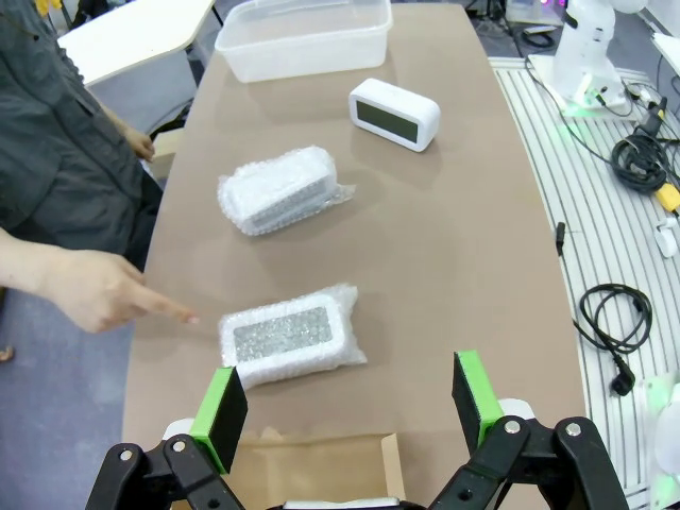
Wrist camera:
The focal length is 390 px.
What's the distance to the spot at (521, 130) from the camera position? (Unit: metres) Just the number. 0.74
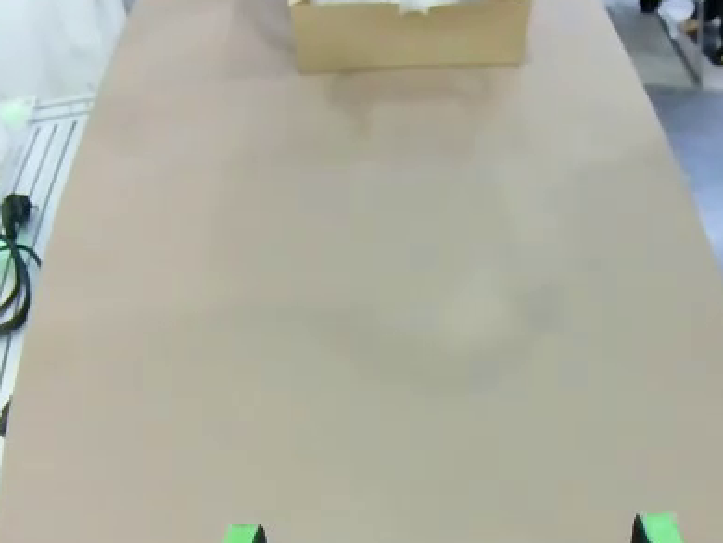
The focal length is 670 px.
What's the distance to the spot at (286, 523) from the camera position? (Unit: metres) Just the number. 0.43
